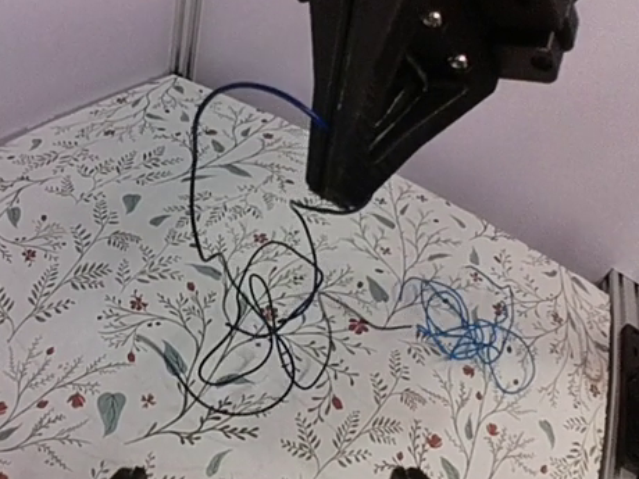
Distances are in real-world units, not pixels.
- How far is it from pixel 627,324 over to pixel 410,139?
- Pixel 410,139 lies at a distance from pixel 627,324 of about 48.8 cm.
- does the camera sit more than 8 cm from pixel 436,74
- Yes
- Of pixel 410,139 and pixel 157,400, which lies nearer to the camera?
- In the depth comparison of pixel 410,139 and pixel 157,400, the closer one is pixel 410,139.
- Please tell me the depth of pixel 118,90 as seen from the camera.
- Pixel 118,90 appears at a camera distance of 64.8 cm.
